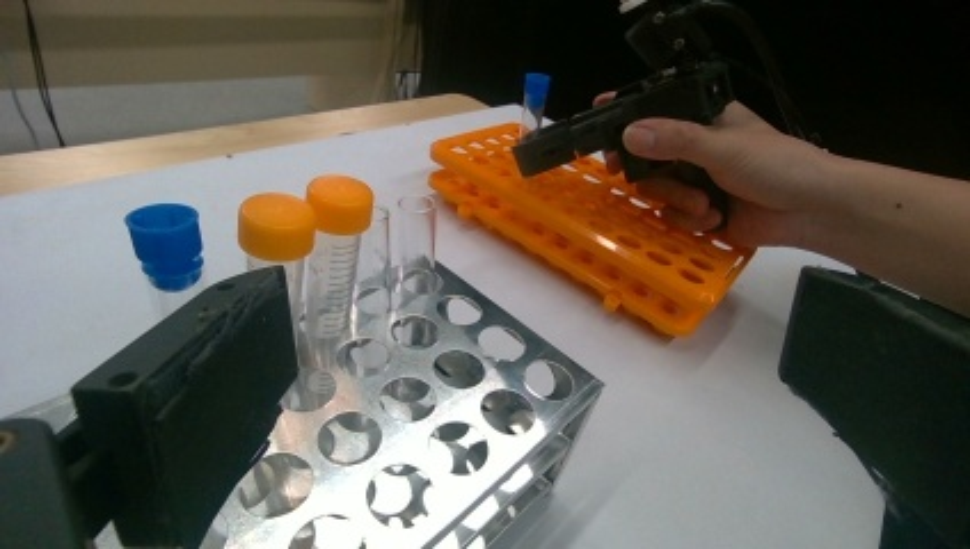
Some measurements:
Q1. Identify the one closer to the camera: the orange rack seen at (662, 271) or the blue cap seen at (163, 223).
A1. The blue cap.

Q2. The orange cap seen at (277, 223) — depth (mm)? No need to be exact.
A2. About 136 mm.

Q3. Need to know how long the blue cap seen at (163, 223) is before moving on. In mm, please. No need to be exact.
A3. About 23 mm.

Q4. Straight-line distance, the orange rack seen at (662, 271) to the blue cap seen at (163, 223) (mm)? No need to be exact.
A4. Straight line: 271 mm.

